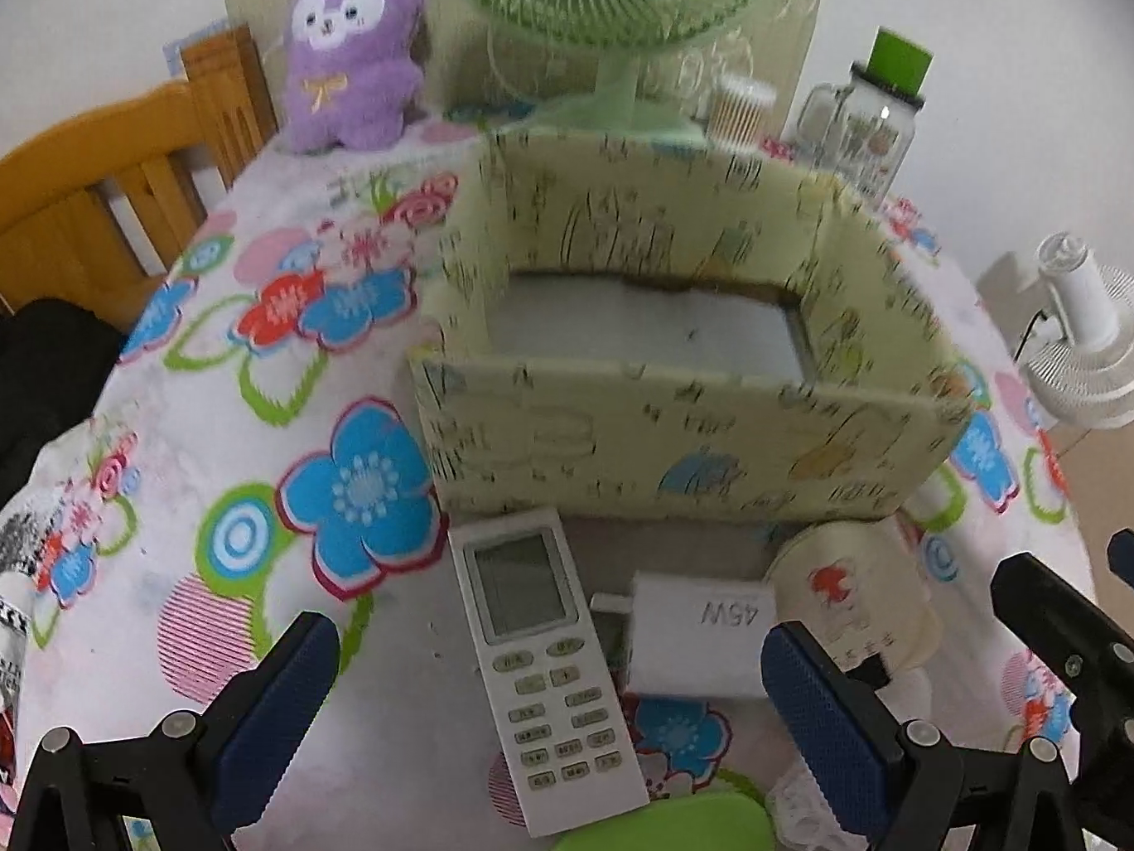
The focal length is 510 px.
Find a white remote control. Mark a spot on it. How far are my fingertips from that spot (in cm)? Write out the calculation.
Where the fingertips would meet: pixel (546, 604), depth: about 13.1 cm
White remote control: pixel (552, 698), depth: about 16.7 cm
Ahead = object depth - fingertip depth = 16.7 - 13.1 = 3.6 cm
Right of the fingertips: about 0.2 cm
Down from the fingertips: about 4.5 cm
Straight-line distance = sqrt(ahead^2 + right^2 + down^2) = sqrt(3.6^2 + 0.2^2 + 4.5^2) = 5.8 cm
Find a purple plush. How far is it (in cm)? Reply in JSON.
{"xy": [355, 78], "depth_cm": 31.1}
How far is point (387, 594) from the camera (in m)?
0.200
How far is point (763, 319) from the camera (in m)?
0.274
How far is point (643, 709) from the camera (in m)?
0.182
